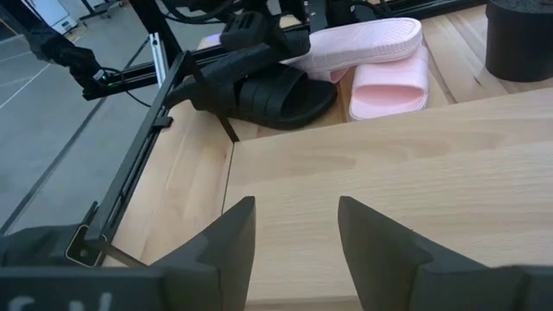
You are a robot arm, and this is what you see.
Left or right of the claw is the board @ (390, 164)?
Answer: right
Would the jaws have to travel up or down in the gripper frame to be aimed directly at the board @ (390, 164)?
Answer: down
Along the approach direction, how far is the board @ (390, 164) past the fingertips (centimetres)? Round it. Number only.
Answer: 17
